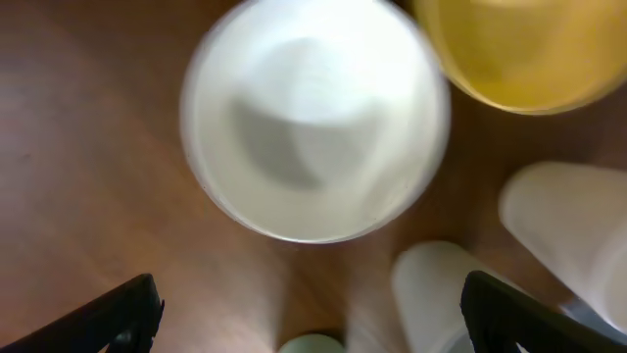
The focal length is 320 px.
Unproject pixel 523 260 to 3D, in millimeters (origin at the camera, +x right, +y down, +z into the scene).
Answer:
(160, 63, 241)

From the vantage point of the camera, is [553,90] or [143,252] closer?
[553,90]

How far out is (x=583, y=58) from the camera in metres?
0.166

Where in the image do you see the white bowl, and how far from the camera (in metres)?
(313,117), 0.195 metres

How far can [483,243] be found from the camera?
9.20 inches

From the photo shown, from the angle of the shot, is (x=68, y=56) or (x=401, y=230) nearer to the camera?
(x=68, y=56)

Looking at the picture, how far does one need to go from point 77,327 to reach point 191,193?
144mm

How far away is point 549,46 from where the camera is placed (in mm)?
182

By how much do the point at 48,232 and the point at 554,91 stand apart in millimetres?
310

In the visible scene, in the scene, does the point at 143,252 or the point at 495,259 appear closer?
the point at 143,252

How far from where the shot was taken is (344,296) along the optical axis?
0.778 ft

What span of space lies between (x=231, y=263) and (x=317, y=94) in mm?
128

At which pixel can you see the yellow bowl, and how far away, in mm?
[530,49], 185 mm

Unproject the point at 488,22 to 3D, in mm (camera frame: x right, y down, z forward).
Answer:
(101, -90, 183)

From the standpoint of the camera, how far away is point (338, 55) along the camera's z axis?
0.606 feet

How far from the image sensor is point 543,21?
183 millimetres

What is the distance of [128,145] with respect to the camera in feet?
0.625

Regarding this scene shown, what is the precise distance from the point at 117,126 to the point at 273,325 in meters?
0.173

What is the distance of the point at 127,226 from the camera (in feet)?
0.676
